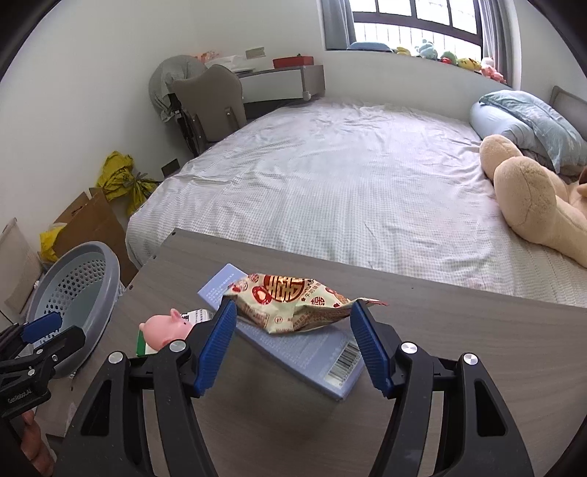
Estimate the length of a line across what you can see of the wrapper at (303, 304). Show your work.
Real span ~ 3.7 cm
Opposite edges: (301, 330), (306, 278)
Span in the image = sqrt((306 - 301)**2 + (330 - 278)**2) = 52 px
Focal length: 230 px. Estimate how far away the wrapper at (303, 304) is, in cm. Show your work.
Depth = focal length * real span / span in the image = 230 * 3.7 / 52 = 16.4 cm
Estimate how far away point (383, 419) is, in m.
0.123
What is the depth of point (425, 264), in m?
0.332
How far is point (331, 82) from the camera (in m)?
1.285
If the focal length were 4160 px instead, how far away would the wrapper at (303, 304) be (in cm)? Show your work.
Depth = focal length * real span / span in the image = 4160 * 3.7 / 52 = 296.0 cm
